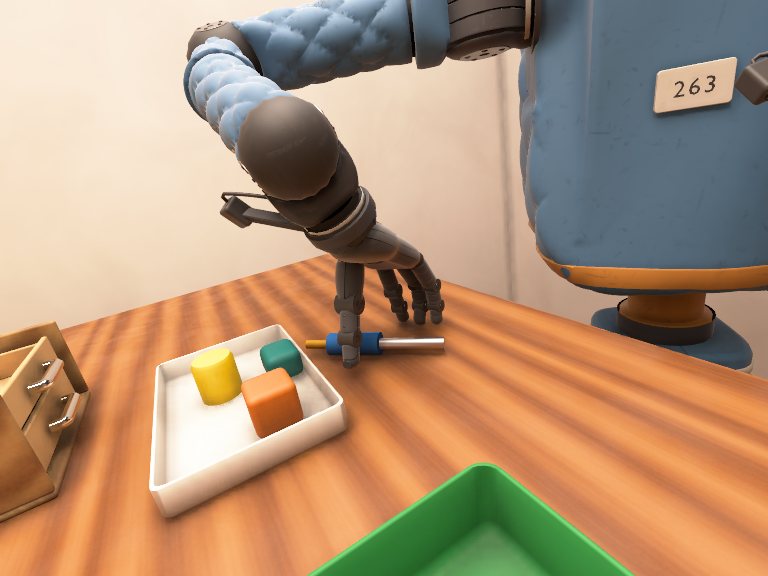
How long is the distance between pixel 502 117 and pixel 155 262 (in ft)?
4.806

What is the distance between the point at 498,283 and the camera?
6.099ft

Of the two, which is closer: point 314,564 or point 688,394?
point 314,564

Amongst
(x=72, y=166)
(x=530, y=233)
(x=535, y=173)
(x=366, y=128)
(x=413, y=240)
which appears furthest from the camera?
(x=530, y=233)

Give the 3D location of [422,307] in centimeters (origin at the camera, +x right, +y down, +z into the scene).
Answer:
(4.6, 2.4, 45.5)

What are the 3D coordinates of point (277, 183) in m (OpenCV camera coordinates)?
(-0.073, -0.072, 0.260)

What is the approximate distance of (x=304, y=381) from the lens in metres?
0.384

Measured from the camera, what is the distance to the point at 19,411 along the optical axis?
29.4 centimetres

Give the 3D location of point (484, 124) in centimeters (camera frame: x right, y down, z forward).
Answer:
(42.7, -69.5, 160.5)

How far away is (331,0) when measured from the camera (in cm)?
43.8

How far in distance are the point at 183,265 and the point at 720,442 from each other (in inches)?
48.32

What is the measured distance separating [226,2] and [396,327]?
112.2 cm

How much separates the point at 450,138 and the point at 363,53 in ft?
3.818

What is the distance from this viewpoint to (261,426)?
0.301 metres

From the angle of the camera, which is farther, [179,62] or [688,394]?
[179,62]

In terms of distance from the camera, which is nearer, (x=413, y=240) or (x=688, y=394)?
(x=688, y=394)

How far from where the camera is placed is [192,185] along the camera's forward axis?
3.631 feet

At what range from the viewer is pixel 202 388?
1.189 feet

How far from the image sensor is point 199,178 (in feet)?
3.648

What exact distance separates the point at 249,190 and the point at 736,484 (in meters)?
1.230

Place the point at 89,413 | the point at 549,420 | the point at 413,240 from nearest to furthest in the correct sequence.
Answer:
the point at 549,420 → the point at 89,413 → the point at 413,240

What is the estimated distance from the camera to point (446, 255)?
1.653 meters

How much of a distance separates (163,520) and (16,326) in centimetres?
107.7
